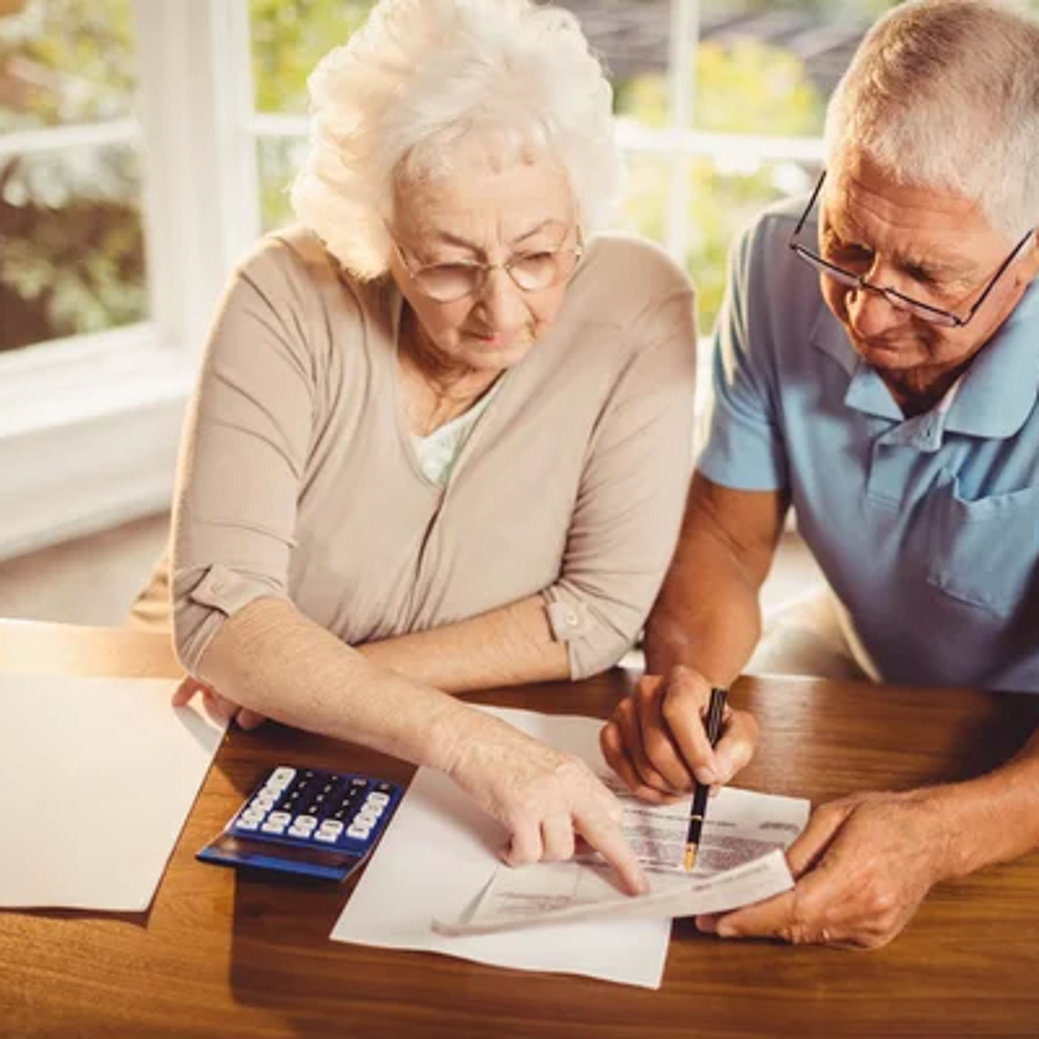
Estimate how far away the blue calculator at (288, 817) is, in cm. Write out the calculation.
Opposite edges: (197, 857), (404, 788)
Actual size ≈ 18.9 cm
Apparent size = √((404 - 197)² + (857 - 788)²) = 218 px
Focal length ≈ 1350 px
Depth = focal length · actual size / apparent size = 1350 · 18.9 / 218 = 117.0 cm
